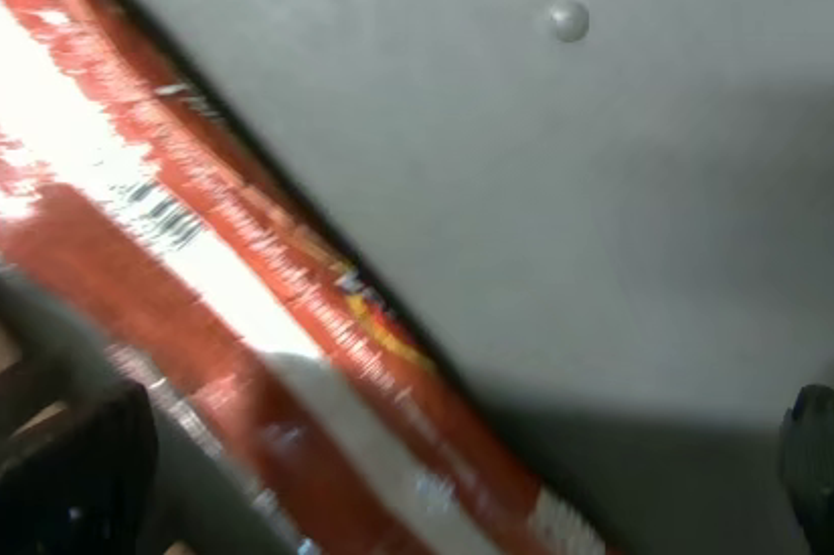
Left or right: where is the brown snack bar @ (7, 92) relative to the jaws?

Left.

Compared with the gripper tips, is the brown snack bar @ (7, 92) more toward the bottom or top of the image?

Top.

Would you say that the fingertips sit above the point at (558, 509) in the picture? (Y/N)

Y.

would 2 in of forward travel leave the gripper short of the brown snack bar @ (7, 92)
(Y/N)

N.

